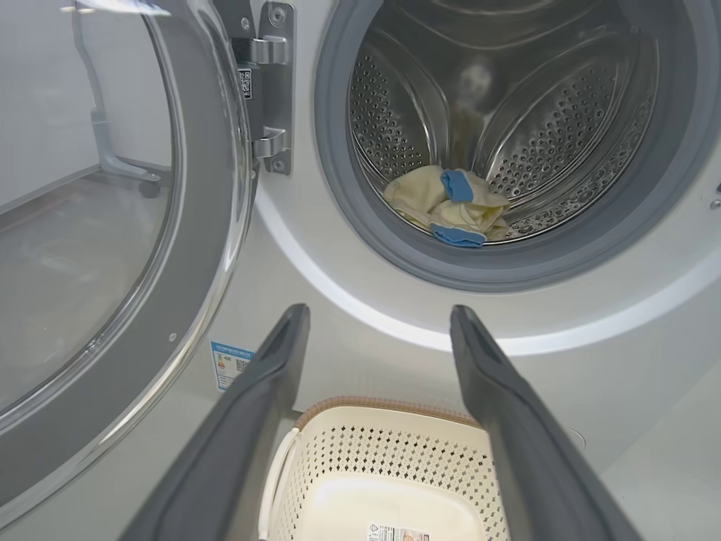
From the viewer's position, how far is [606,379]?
1.333 ft

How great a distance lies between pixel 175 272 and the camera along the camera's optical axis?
9.50 inches

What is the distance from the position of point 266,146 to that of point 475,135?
1.456ft

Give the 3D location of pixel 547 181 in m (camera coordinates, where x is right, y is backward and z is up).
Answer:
(0.345, -0.653, 0.164)

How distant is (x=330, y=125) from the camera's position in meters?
0.331

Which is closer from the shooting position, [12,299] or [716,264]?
[12,299]

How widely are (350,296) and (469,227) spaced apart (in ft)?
0.612

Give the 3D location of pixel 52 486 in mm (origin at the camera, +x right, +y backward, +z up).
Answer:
(-145, -174, -102)

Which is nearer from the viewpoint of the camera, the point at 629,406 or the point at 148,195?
the point at 148,195

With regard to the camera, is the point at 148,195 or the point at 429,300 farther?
the point at 429,300

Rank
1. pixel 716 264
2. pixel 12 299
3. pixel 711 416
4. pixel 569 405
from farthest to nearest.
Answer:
pixel 711 416
pixel 569 405
pixel 716 264
pixel 12 299

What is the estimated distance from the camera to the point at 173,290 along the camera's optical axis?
23.9 cm

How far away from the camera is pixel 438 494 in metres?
0.507

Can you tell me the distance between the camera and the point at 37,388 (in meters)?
0.235

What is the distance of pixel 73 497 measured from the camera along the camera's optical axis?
1.545ft

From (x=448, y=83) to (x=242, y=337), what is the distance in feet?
1.679

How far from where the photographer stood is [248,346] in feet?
1.643

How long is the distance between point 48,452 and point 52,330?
0.080m

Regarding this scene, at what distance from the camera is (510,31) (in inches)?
20.62

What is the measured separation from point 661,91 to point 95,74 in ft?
1.369

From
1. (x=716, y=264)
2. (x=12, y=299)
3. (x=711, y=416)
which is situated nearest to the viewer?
(x=12, y=299)

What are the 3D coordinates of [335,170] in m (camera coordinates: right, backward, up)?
(-0.024, -0.353, 0.097)

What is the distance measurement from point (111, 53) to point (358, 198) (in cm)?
22.3
